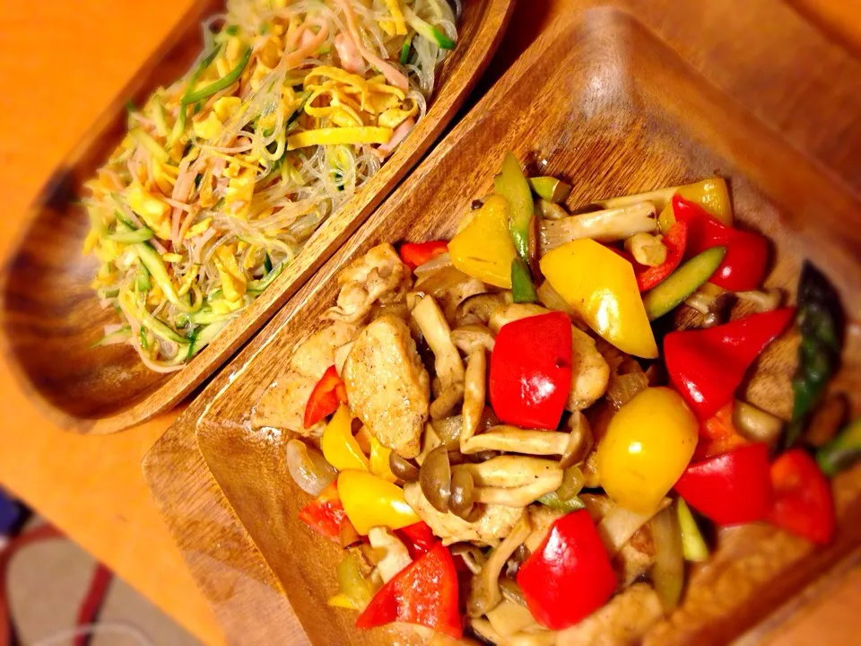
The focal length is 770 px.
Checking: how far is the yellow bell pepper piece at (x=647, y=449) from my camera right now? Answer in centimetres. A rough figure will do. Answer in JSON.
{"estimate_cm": 23}
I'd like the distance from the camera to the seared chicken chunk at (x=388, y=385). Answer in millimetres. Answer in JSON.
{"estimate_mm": 273}
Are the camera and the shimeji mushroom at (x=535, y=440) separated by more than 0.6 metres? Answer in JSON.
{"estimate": false}
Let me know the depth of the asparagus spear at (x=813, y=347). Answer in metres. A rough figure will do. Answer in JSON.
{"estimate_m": 0.21}
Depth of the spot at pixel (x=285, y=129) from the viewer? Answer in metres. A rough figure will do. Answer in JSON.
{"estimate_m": 0.31}
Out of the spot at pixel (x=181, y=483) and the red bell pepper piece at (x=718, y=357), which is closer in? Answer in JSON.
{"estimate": "red bell pepper piece at (x=718, y=357)"}
